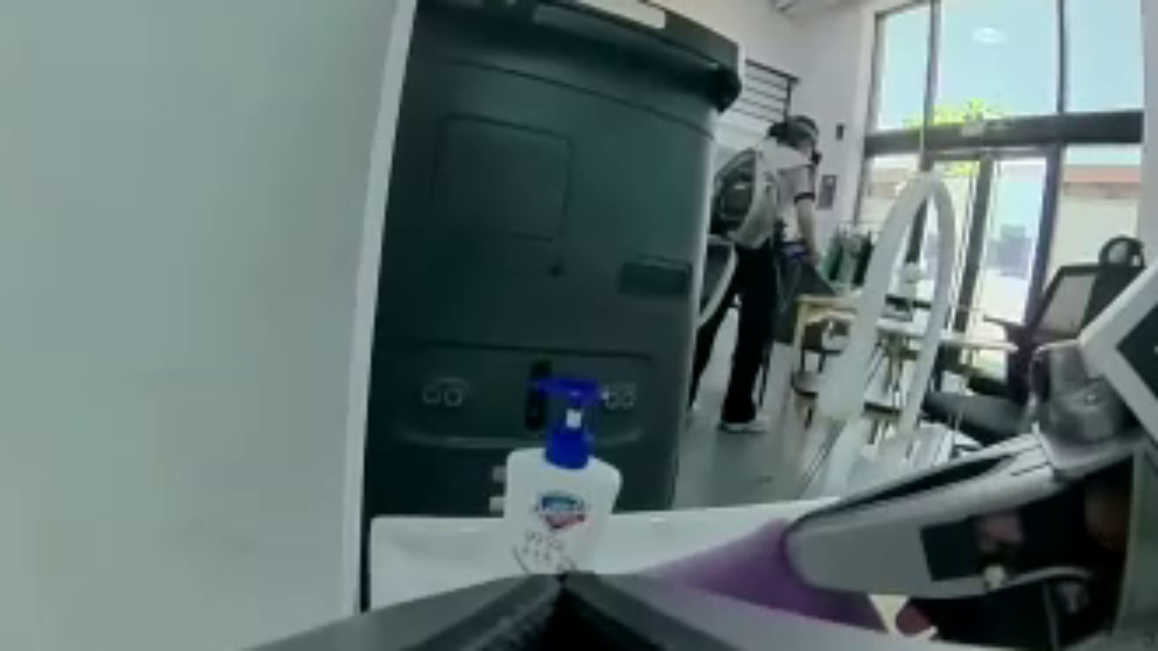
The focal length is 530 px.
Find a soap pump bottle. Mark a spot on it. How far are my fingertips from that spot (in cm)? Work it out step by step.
Where the fingertips would meet: pixel (585, 549), depth ~ 11.0 cm
Soap pump bottle: pixel (558, 502), depth ~ 32.2 cm
Ahead = object depth - fingertip depth = 32.2 - 11.0 = 21.2 cm
Right of the fingertips ~ -0.2 cm
Down from the fingertips ~ 7.0 cm
Distance = sqrt(ahead**2 + right**2 + down**2) = sqrt(21.2**2 + (-0.2)**2 + 7.0**2) = 22.3 cm
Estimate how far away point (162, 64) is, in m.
0.137
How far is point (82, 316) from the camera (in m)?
0.142
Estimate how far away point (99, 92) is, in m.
0.132
